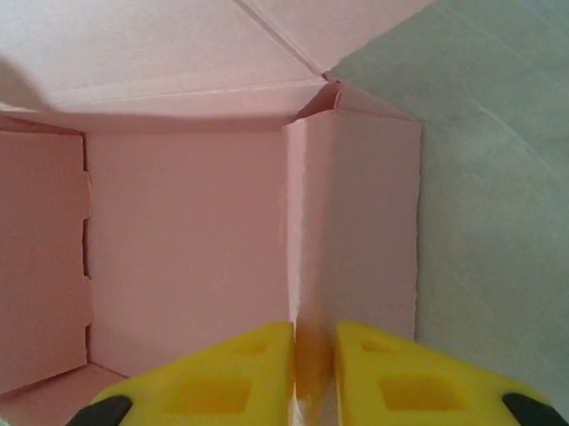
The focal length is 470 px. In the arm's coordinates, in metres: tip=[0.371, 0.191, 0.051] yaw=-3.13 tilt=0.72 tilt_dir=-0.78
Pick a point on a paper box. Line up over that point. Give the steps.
Paper box: at (189, 190)
Spot straight below the gripper: (315, 346)
Offset right in the picture: about -0.073 m
Offset up in the picture: about 0.031 m
Picture right, in the arm's axes = (cos(yaw), sin(yaw)) = (cos(-3.13), sin(-3.13)) = (-1.000, -0.012)
Picture up, in the arm's axes = (-sin(yaw), cos(yaw)) = (0.012, -1.000)
Move = offset right * picture right + offset up * picture up = -0.073 * (-1.000, -0.012) + 0.031 * (0.012, -1.000) = (0.073, -0.030) m
Goal = tip + move = (0.371, 0.191) + (0.073, -0.030) = (0.444, 0.161) m
Distance to move = sqrt(0.073^2 + (-0.030)^2) = 0.079 m
Lined up before moving (within 0.02 m)? 0.079 >= 0.02, so no
